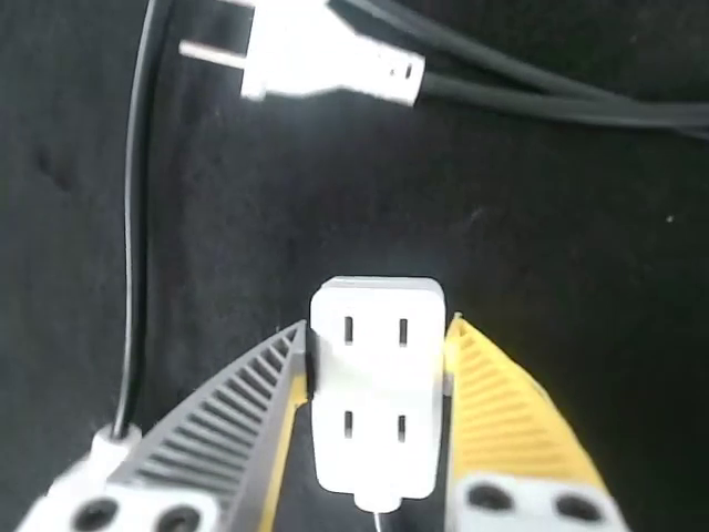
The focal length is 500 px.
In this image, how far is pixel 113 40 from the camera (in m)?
0.12

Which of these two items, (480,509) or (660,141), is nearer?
(480,509)

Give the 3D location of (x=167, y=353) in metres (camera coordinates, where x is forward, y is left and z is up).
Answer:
(0.131, 0.045, -0.024)

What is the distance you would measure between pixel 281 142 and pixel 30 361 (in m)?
0.09

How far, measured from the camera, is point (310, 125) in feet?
0.39

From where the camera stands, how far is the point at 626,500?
130 mm

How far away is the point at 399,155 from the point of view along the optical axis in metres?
0.12

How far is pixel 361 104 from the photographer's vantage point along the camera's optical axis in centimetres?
11.7

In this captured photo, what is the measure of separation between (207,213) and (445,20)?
0.233 ft

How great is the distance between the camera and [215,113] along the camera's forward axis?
11.9cm

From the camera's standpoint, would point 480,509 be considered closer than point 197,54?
Yes

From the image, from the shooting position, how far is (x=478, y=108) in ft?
0.38

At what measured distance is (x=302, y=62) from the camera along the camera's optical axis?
0.354 feet

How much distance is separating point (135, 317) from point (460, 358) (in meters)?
0.08

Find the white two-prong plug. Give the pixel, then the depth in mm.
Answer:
(321, 72), 109 mm

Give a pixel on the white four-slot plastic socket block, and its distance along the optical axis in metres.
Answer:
(378,409), 0.116 metres

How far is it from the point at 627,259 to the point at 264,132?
91 millimetres

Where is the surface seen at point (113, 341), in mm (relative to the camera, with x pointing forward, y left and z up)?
(131, 59, -21)
